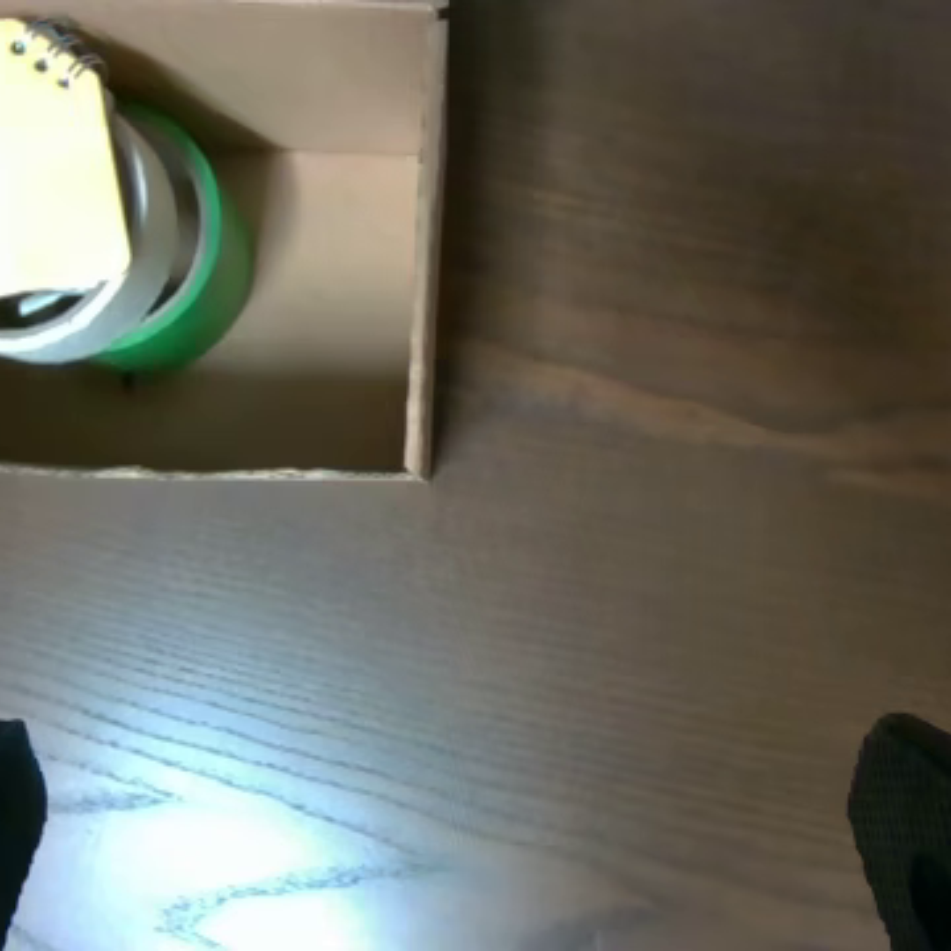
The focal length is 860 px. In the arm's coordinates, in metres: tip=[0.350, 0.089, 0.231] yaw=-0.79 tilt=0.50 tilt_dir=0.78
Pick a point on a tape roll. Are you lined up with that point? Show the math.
Tape roll: pixel (112, 313)
Going straight down, the gripper lands at: (446, 603)
Offset right in the picture ≈ -0.104 m
Offset up in the picture ≈ 0.096 m
Picture right, in the arm's axes = (cos(yaw), sin(yaw)) = (cos(-0.79), sin(-0.79)) = (0.704, -0.710)
Picture up, in the arm's axes = (-sin(yaw), cos(yaw)) = (0.710, 0.704)
Move = offset right * picture right + offset up * picture up = -0.104 * (0.704, -0.710) + 0.096 * (0.710, 0.704) = (-0.005, 0.141) m
Target = tip + move = (0.350, 0.089) + (-0.005, 0.141) = (0.345, 0.230) m
Length of the move = sqrt((-0.005)^2 + 0.141^2) = 0.141 m
Lined up (within 0.02 m)? 0.141 >= 0.02, so no
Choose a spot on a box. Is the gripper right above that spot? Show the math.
Box: pixel (299, 80)
Going straight down, the gripper lands at: (446, 603)
Offset right in the picture ≈ -0.049 m
Offset up in the picture ≈ 0.178 m
Picture right, in the arm's axes = (cos(yaw), sin(yaw)) = (cos(-0.79), sin(-0.79)) = (0.704, -0.710)
Picture up, in the arm's axes = (-sin(yaw), cos(yaw)) = (0.710, 0.704)
Move = offset right * picture right + offset up * picture up = -0.049 * (0.704, -0.710) + 0.178 * (0.710, 0.704) = (0.092, 0.160) m
Target = tip + move = (0.350, 0.089) + (0.092, 0.160) = (0.442, 0.249) m
Length of the move = sqrt(0.092^2 + 0.160^2) = 0.185 m
Lined up (within 0.02 m)? 0.185 >= 0.02, so no
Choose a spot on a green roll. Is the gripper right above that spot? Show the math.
Green roll: pixel (194, 318)
Going straight down, the gripper lands at: (446, 603)
Offset right in the picture ≈ -0.088 m
Offset up in the picture ≈ 0.103 m
Picture right, in the arm's axes = (cos(yaw), sin(yaw)) = (cos(-0.79), sin(-0.79)) = (0.704, -0.710)
Picture up, in the arm's axes = (-sin(yaw), cos(yaw)) = (0.710, 0.704)
Move = offset right * picture right + offset up * picture up = -0.088 * (0.704, -0.710) + 0.103 * (0.710, 0.704) = (0.011, 0.135) m
Target = tip + move = (0.350, 0.089) + (0.011, 0.135) = (0.361, 0.224) m
Length of the move = sqrt(0.011^2 + 0.135^2) = 0.135 m
Lined up (within 0.02 m)? 0.135 >= 0.02, so no
